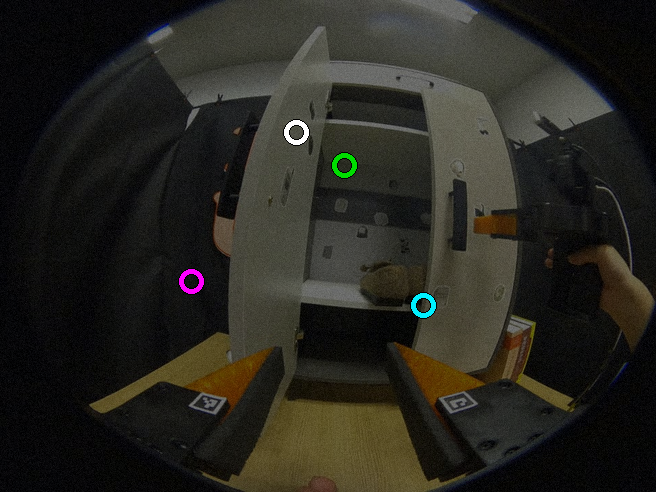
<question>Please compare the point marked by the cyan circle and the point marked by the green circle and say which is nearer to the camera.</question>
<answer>point marked by the cyan circle</answer>
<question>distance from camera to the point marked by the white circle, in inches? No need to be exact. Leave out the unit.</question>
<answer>9</answer>
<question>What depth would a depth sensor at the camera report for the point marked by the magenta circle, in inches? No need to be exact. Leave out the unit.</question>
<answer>36</answer>
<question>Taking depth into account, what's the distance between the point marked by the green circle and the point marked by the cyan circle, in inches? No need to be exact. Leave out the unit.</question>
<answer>21</answer>
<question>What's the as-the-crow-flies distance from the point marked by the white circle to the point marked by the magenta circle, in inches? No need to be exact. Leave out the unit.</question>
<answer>40</answer>
